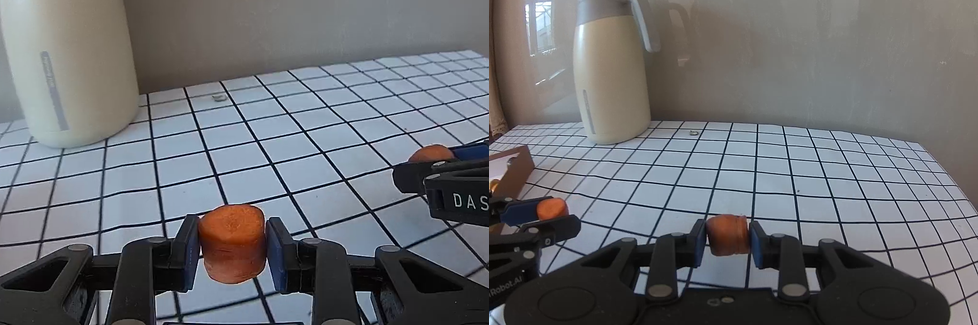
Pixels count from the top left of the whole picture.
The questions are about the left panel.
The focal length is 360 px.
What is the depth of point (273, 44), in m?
0.49
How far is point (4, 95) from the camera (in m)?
0.42
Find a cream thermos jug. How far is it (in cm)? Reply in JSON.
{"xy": [67, 38], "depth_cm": 28.8}
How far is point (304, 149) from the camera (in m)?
0.32
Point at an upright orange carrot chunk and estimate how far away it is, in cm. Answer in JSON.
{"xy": [231, 249], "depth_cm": 13.2}
